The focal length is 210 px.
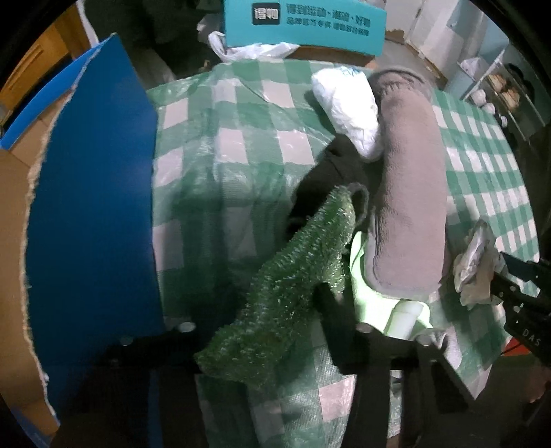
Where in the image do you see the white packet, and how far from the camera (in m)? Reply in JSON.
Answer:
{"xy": [348, 103], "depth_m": 0.140}

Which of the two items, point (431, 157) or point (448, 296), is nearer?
point (431, 157)

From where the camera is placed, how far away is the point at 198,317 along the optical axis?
0.126m

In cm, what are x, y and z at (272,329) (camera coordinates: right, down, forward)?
(-0.1, 4.3, 8.6)

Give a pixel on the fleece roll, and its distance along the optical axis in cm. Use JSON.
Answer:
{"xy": [409, 206], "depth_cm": 11.2}

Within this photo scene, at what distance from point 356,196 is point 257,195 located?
0.066 m

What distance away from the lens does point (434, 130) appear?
0.385 ft

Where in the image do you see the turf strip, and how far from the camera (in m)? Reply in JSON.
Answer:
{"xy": [293, 286], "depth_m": 0.095}

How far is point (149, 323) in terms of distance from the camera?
0.353 ft

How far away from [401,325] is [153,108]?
29.1cm

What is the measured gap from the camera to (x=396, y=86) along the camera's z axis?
0.129 metres

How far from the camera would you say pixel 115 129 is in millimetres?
93

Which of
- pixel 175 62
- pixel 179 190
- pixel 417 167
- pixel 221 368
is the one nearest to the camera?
pixel 221 368

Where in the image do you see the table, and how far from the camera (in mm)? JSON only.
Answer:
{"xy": [240, 137], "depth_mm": 153}

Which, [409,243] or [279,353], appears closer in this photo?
[279,353]

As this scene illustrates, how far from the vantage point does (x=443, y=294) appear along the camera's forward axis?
150mm

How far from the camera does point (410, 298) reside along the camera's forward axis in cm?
13.0

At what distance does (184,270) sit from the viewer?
13.4 cm

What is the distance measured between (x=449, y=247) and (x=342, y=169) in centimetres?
15.8

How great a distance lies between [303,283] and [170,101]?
21.8 centimetres

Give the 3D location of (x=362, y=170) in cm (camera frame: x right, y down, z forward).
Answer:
(6.0, -4.2, 13.1)
